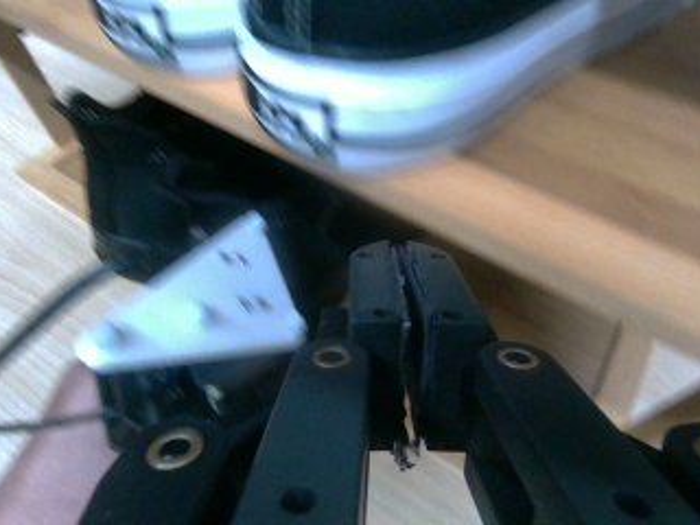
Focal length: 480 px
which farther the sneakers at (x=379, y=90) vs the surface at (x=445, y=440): The sneakers at (x=379, y=90)
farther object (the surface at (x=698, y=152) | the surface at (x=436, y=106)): The surface at (x=698, y=152)
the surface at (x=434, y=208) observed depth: 123 millimetres
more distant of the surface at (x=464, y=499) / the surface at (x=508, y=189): The surface at (x=464, y=499)
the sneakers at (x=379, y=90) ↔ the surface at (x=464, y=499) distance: 222 millimetres
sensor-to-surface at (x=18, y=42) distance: 322 millimetres
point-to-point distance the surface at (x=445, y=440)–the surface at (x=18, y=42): 386 millimetres
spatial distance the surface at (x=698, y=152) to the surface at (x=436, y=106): 85 millimetres
